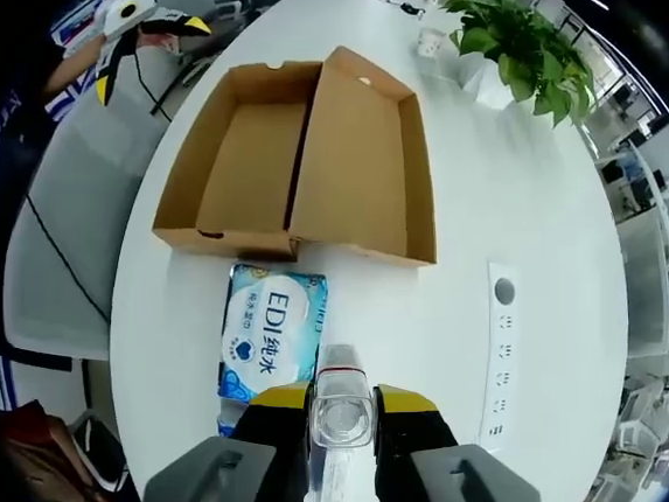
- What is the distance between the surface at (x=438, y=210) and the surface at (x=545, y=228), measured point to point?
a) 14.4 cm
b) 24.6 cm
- b
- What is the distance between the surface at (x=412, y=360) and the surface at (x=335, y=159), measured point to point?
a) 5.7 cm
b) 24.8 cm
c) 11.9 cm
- b
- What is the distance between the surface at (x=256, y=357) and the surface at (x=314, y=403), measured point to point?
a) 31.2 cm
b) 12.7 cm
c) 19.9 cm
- b
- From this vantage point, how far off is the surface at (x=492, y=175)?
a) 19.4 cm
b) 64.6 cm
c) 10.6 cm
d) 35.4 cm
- d
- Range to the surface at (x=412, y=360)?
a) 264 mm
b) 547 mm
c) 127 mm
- a
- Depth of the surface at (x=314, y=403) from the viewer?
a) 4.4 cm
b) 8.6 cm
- b
